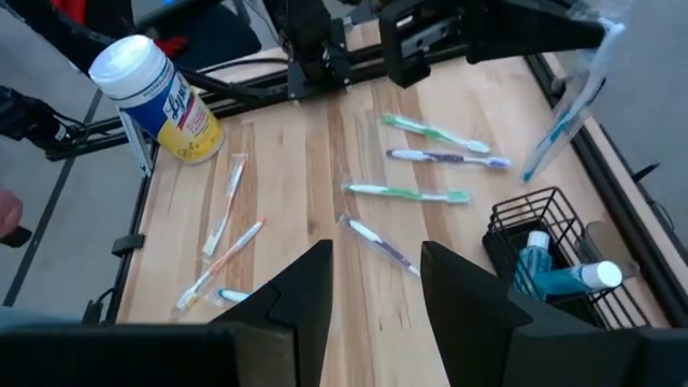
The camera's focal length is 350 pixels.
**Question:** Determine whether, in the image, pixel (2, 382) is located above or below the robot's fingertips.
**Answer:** Below.

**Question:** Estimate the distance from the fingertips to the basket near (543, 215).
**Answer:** 40.1 centimetres.

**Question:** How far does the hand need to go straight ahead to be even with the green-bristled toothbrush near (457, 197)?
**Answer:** 37.2 centimetres.

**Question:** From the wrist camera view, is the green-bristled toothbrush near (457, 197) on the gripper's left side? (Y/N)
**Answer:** N.

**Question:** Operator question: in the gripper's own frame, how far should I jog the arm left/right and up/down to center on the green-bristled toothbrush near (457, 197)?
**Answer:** 15.1 centimetres right, 12.4 centimetres down.

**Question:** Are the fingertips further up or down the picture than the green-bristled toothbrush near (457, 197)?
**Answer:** Down.

